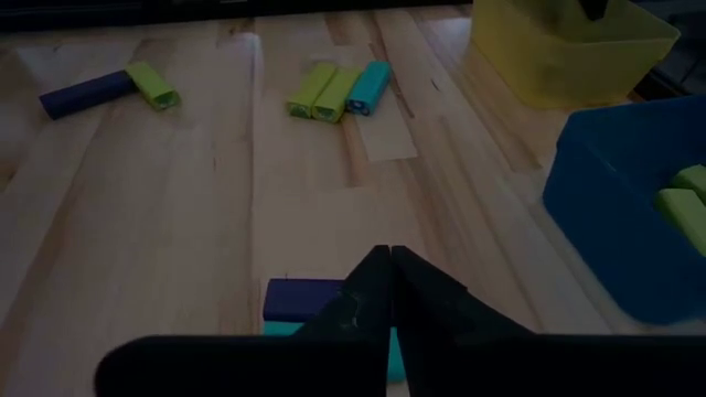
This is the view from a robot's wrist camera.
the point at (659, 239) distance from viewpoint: 7.0 inches
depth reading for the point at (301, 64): 15.6 inches
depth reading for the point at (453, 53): 16.4 inches
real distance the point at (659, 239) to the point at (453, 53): 12.1 inches
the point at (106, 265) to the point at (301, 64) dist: 10.8 inches
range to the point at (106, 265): 9.0 inches
